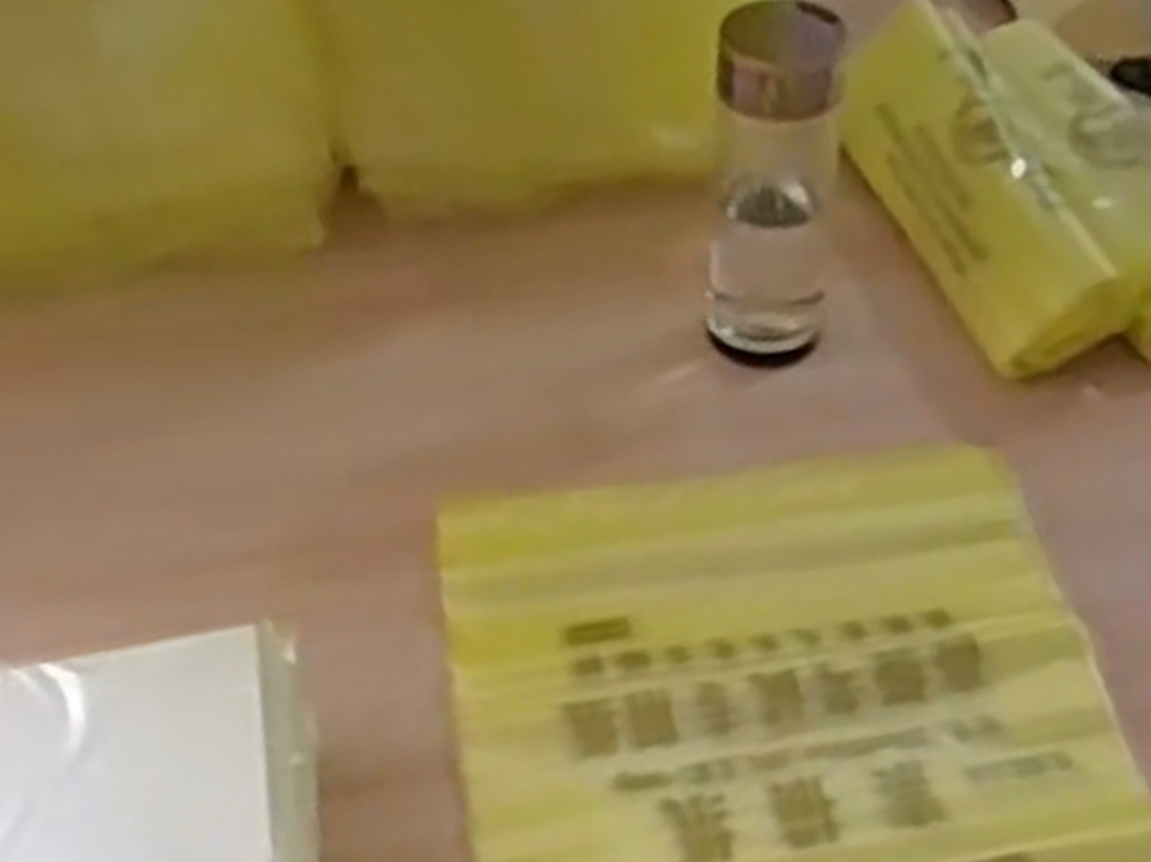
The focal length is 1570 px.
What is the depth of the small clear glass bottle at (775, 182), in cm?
84.0
